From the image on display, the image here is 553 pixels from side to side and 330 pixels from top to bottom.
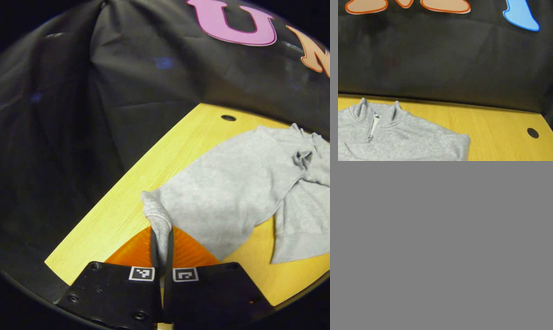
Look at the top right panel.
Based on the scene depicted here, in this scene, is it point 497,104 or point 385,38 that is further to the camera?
point 497,104

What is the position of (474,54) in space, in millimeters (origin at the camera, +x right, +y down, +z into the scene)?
(102, -97, 522)

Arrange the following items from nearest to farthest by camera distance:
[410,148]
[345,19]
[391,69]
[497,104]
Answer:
[410,148] → [345,19] → [391,69] → [497,104]

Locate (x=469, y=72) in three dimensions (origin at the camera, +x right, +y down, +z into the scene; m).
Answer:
(0.083, -0.033, 0.546)

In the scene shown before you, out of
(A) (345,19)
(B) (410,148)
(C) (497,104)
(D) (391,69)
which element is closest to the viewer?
(B) (410,148)

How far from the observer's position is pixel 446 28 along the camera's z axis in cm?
47.3

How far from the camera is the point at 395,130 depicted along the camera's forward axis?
1.249 feet

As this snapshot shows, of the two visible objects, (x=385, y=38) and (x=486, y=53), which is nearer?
(x=385, y=38)

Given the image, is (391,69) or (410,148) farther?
(391,69)

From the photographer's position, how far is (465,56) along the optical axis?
520mm

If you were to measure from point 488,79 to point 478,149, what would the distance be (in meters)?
0.268

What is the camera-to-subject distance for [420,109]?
0.524 m

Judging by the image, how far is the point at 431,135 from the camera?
0.378m

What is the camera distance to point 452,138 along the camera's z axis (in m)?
0.361

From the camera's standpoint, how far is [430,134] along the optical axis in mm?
380

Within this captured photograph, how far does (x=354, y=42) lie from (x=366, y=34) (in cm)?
4.8

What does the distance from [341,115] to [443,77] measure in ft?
1.160

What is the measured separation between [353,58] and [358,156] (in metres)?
0.343

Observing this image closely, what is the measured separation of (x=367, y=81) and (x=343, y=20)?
0.251m

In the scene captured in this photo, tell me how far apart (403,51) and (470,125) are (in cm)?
32.4

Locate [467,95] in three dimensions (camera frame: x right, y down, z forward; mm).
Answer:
(79, 57, 587)

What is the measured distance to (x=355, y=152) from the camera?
284mm

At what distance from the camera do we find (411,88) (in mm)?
547
